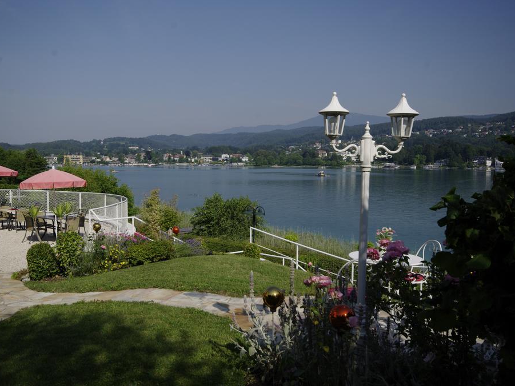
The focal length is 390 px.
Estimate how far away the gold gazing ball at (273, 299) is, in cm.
354.1
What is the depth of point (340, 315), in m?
2.809
